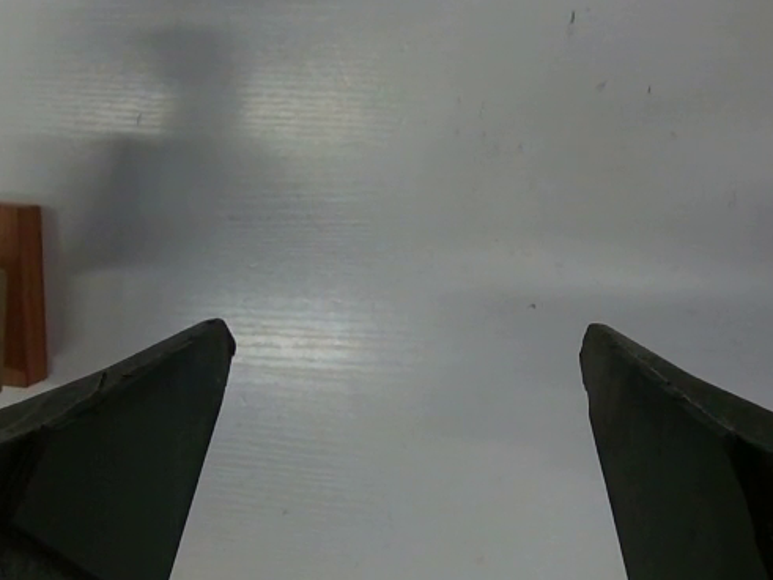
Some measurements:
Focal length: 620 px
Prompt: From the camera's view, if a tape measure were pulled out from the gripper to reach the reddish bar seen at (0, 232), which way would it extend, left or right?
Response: left

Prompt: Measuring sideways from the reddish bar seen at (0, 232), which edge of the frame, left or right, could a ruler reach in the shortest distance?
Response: left

